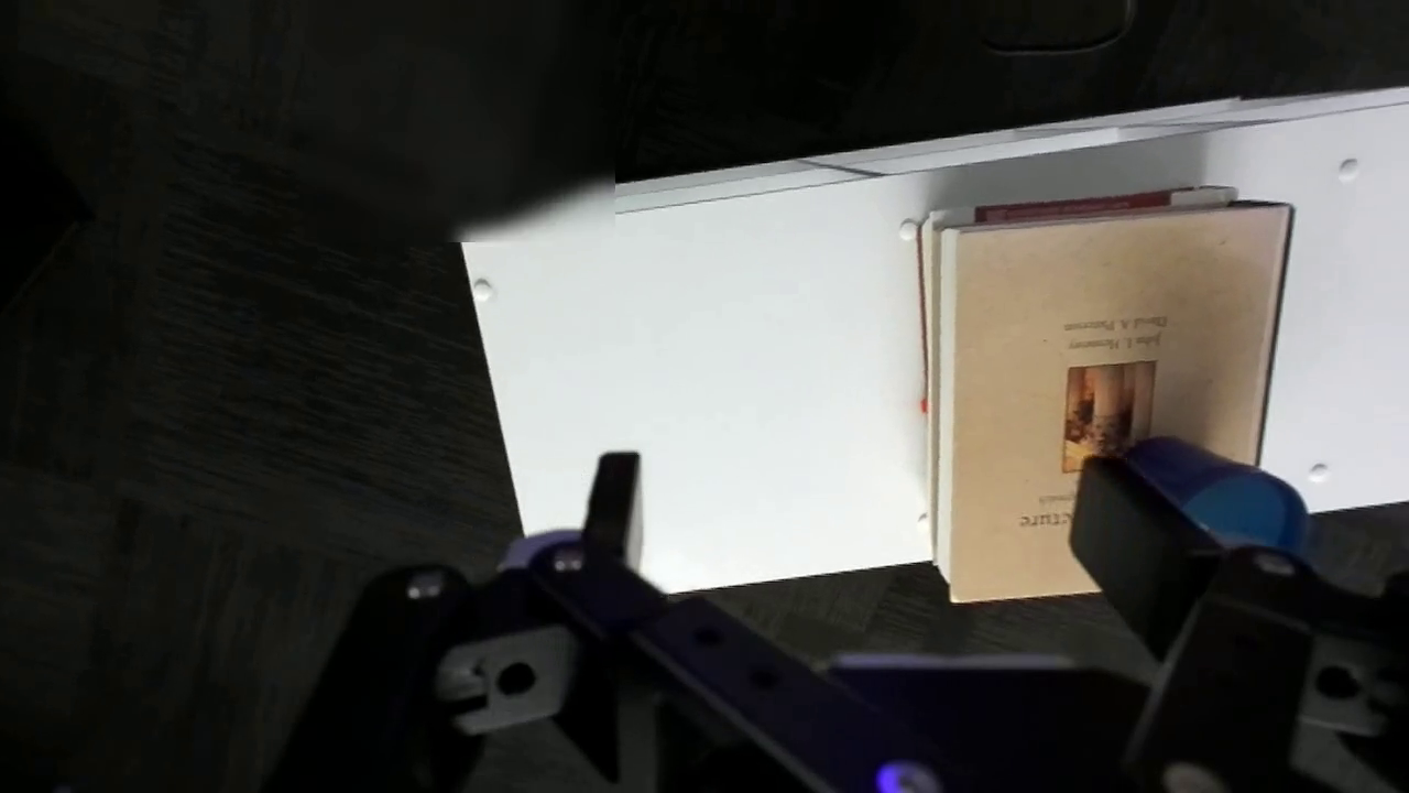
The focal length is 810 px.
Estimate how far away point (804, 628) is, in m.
1.35
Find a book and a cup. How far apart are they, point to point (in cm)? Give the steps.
Book: at (1017, 296), depth: about 47.2 cm
Cup: at (1244, 502), depth: about 43.9 cm
Offset in the image plane: about 16.0 cm
Depth offset = 47.2 - 43.9 = 3.3 cm
Total distance = sqrt(offset in the image plane^2 + depth offset^2) = sqrt(16.0^2 + 3.3^2) = 16.3 cm
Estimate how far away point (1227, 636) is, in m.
0.09
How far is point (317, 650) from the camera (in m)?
1.38
